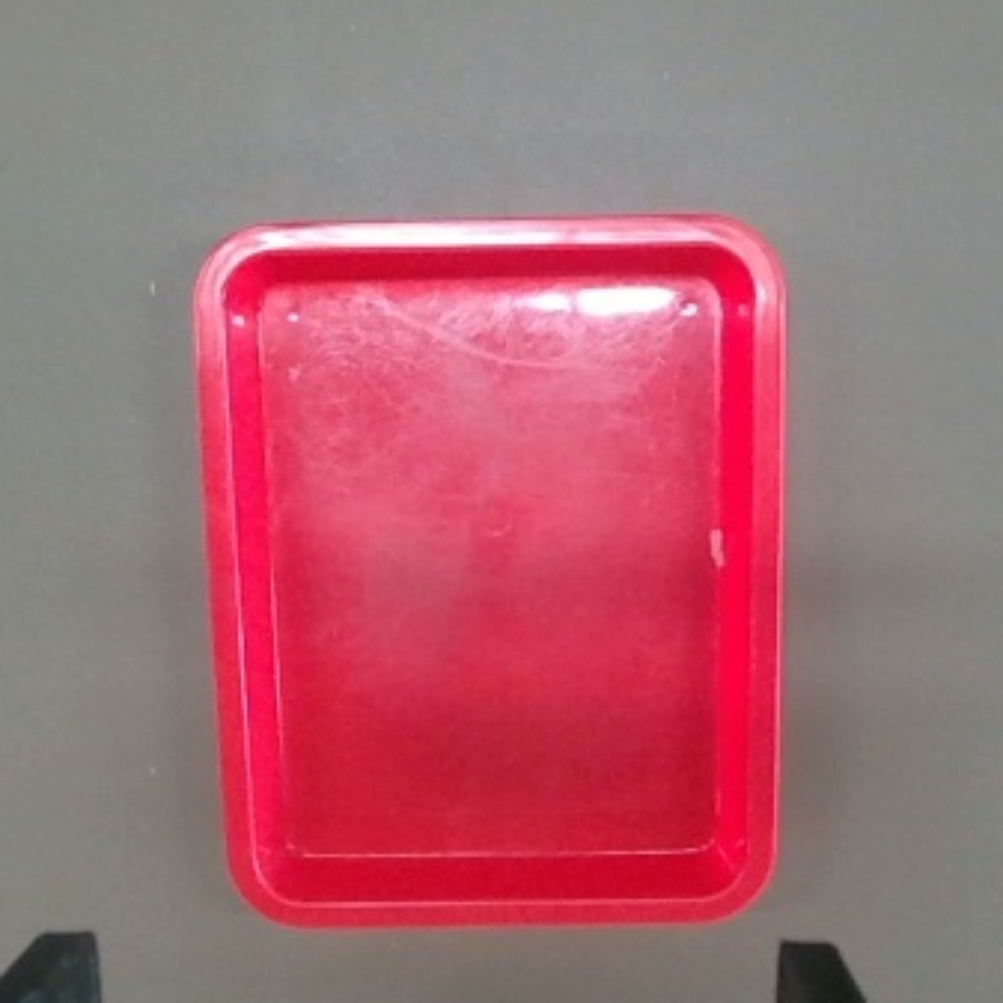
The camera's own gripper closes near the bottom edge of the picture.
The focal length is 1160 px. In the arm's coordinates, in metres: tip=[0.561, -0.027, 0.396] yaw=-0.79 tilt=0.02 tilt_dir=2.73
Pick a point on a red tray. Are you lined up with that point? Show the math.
Red tray: at (495, 438)
Spot straight below the gripper: (510, 567)
Gap right in the image ≈ -0.006 m
Gap up in the image ≈ 0.062 m
Image right, in the arm's axes = (cos(yaw), sin(yaw)) = (cos(-0.79), sin(-0.79)) = (0.704, -0.710)
Image up, in the arm's axes = (-sin(yaw), cos(yaw)) = (0.710, 0.704)
Move = gap right × image right + gap up × image up = -0.006 × (0.704, -0.710) + 0.062 × (0.710, 0.704) = (0.040, 0.048) m
New position = tip + move = (0.561, -0.027) + (0.040, 0.048) = (0.601, 0.021) m
Length of the move = √(0.040² + 0.048²) = 0.062 m
Lined up (within 0.02 m)? 0.062 ≥ 0.02, so no
